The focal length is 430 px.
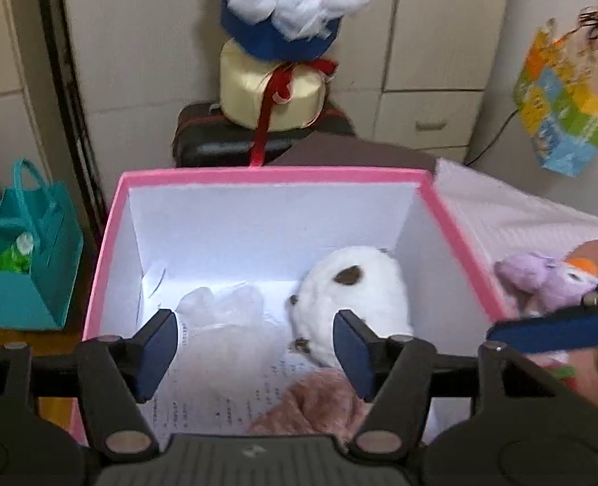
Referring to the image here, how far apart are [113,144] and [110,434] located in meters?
0.968

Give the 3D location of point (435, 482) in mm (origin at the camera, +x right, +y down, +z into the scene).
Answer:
(21, 35, 53)

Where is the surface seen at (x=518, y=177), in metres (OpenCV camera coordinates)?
(0.606, -0.170, 1.053)

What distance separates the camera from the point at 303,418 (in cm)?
22.1

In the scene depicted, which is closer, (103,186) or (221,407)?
(221,407)

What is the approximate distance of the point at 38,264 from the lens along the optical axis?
2.371 ft

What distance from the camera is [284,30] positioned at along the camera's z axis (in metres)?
0.570

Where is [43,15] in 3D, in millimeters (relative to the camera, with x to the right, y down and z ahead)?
(-371, -337, 482)

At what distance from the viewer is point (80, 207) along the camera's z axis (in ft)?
3.485

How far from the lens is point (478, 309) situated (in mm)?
226

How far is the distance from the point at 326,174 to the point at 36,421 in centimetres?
24.1

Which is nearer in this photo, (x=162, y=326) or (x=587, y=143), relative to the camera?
(x=162, y=326)

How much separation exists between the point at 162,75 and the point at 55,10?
283 mm

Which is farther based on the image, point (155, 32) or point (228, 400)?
point (155, 32)

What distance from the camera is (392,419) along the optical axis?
7.1cm

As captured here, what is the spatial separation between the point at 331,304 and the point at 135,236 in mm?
143

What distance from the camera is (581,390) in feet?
0.971

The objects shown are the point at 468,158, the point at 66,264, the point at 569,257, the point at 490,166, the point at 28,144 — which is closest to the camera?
the point at 569,257

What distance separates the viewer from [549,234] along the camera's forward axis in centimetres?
43.7

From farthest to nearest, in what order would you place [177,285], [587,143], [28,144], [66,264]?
1. [28,144]
2. [66,264]
3. [587,143]
4. [177,285]

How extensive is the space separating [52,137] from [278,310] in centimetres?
99.0

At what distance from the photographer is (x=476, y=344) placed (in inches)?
8.96

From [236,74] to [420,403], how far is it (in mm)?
720
